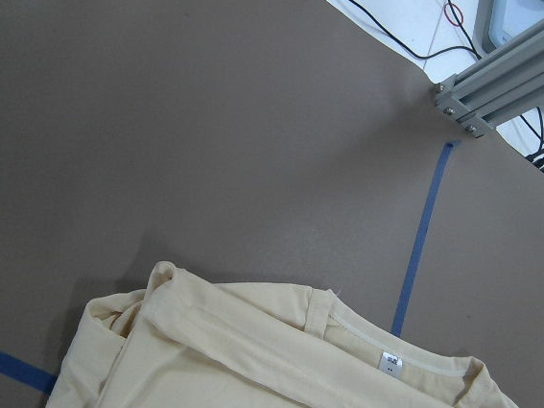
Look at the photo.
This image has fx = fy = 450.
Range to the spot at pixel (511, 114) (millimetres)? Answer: 441 millimetres
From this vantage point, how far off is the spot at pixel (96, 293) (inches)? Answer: 11.0 inches
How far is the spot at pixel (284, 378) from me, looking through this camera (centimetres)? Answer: 31.4 centimetres
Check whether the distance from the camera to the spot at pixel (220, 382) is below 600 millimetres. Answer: yes
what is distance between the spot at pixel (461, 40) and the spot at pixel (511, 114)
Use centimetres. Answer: 32.0 centimetres
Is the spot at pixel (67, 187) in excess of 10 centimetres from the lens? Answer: yes
